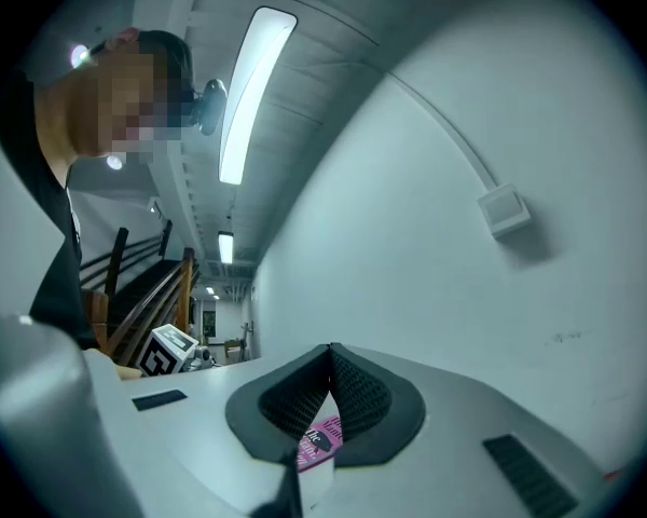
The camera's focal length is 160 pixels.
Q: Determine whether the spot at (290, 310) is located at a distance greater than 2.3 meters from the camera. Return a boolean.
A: false
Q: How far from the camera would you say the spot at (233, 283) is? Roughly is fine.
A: The spot at (233, 283) appears at a camera distance of 3.7 meters.
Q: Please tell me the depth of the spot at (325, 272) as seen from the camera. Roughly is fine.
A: From where the picture was taken, the spot at (325, 272) is about 0.8 meters away.
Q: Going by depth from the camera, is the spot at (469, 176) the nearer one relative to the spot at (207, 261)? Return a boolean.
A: true
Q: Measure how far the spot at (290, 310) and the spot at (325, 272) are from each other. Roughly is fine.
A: A straight line from the spot at (290, 310) to the spot at (325, 272) would be 0.6 meters long.
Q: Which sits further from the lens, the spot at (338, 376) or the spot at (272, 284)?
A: In this photo, of the spot at (272, 284) and the spot at (338, 376), the more distant one is the spot at (272, 284).
